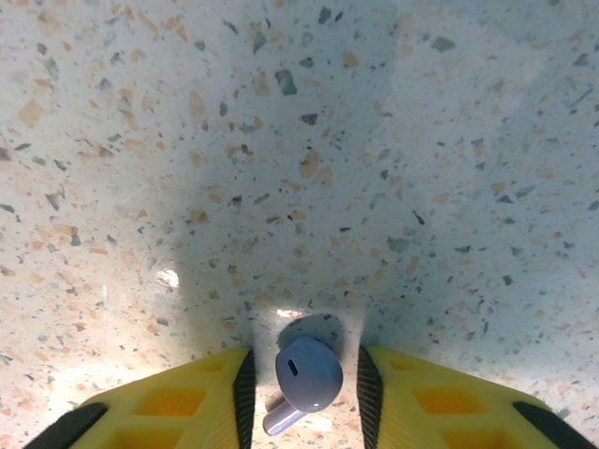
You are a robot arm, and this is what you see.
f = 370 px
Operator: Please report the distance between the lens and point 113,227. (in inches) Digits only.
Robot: 3.1
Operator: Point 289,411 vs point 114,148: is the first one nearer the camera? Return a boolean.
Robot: false
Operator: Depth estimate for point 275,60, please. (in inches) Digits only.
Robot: 2.6
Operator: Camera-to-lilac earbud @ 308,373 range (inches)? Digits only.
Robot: 3.3
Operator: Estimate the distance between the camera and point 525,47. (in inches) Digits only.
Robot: 2.5
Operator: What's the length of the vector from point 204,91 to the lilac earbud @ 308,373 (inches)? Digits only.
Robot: 2.5
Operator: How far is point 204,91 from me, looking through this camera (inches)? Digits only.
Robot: 2.7
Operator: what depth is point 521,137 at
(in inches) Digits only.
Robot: 2.8
